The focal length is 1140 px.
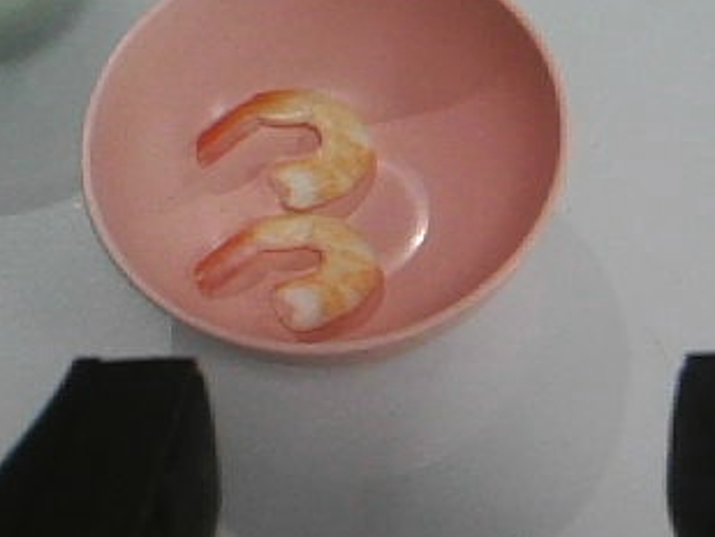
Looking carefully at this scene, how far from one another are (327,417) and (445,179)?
0.081 meters

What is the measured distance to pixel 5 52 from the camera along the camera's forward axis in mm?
407

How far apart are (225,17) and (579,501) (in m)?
0.177

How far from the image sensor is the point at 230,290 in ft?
1.136

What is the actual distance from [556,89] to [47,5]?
0.170m

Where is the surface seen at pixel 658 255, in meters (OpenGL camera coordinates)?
(0.095, 0.004, -0.356)

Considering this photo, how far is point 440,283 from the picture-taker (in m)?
0.340

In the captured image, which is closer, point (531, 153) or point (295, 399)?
point (531, 153)

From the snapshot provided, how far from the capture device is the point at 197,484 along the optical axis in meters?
0.114

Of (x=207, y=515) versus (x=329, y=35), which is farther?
(x=329, y=35)

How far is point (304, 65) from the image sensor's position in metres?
0.369

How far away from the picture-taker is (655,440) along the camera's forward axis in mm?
331

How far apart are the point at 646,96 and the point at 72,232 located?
0.644 ft

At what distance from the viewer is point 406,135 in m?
0.367

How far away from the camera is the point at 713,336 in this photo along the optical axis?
0.343 meters

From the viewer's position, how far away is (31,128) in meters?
0.393

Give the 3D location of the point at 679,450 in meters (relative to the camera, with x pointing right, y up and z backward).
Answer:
(0.031, -0.017, -0.112)

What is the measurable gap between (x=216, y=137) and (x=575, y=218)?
11.8 centimetres

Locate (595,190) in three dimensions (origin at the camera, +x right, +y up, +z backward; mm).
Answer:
(78, 25, -368)

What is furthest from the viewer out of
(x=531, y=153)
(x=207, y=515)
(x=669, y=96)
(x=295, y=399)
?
(x=669, y=96)

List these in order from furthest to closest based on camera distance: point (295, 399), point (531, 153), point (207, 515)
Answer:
1. point (295, 399)
2. point (531, 153)
3. point (207, 515)

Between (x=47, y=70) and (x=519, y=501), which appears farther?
(x=47, y=70)

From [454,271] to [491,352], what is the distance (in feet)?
0.093
